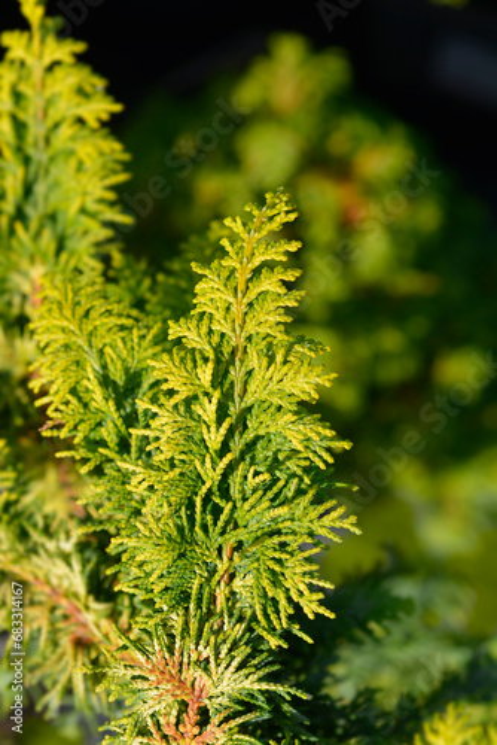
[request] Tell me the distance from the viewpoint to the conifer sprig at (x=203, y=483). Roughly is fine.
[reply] 25 cm.
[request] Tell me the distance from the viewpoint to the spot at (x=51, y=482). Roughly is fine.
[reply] 31 cm.
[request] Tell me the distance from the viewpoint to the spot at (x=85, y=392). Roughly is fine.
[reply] 27 cm.
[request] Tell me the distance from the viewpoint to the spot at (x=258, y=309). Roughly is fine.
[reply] 25 cm.
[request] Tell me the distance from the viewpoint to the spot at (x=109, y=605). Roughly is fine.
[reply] 28 cm.
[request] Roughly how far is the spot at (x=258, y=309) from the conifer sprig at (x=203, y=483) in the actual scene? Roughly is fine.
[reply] 4 cm.
